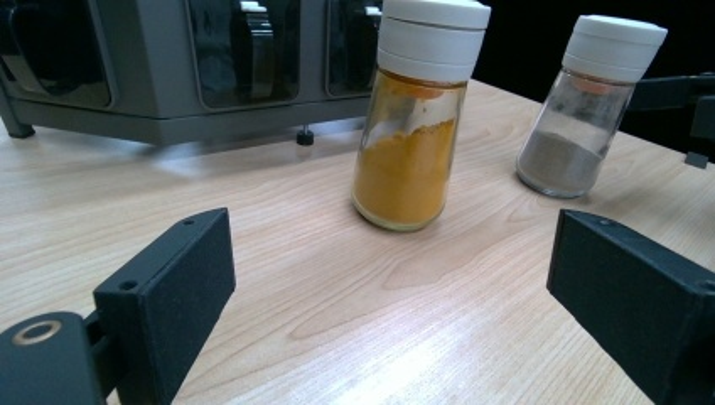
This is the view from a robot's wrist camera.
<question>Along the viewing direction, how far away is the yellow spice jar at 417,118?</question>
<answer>approximately 22.5cm</answer>
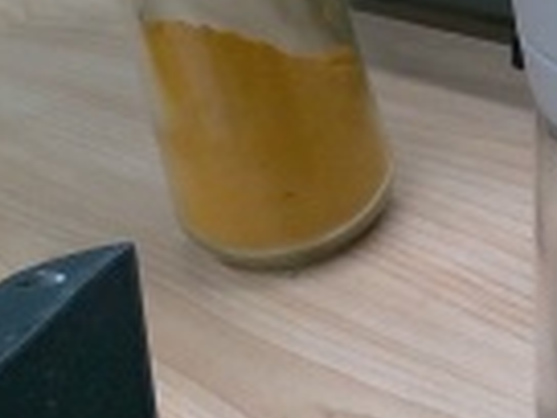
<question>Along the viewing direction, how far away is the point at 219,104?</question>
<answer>approximately 26.8cm</answer>
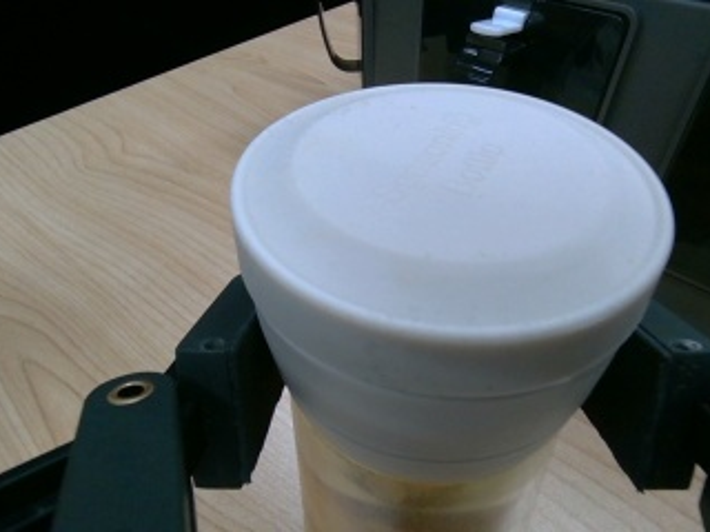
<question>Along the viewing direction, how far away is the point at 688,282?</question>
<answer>approximately 20.1cm</answer>
